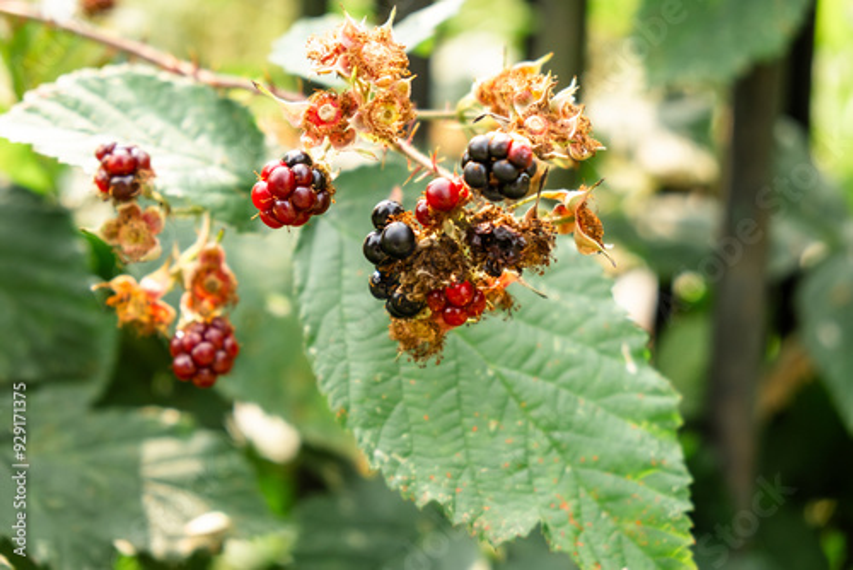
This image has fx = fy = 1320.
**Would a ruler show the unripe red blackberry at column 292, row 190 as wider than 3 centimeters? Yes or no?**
No.

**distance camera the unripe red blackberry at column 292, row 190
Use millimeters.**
About 243 millimeters from the camera.

